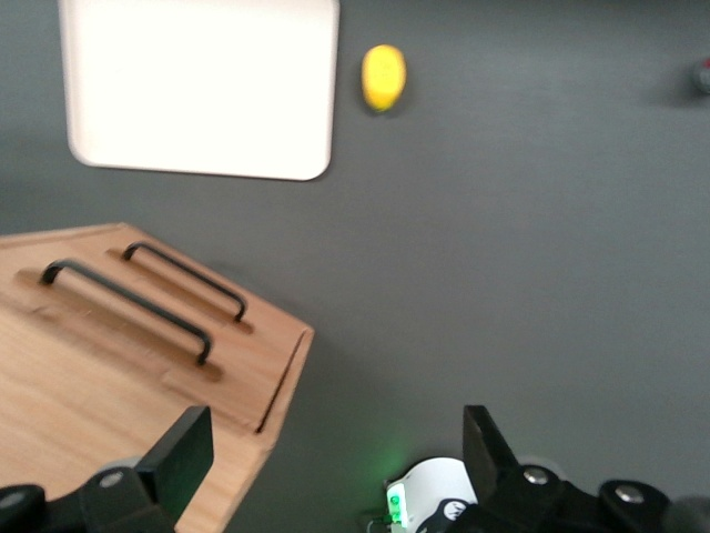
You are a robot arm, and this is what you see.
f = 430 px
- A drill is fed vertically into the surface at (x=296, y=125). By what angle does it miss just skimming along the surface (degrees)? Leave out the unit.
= 90
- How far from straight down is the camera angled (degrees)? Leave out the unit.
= 11
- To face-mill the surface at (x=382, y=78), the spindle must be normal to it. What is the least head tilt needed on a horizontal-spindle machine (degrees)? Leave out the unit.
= 85
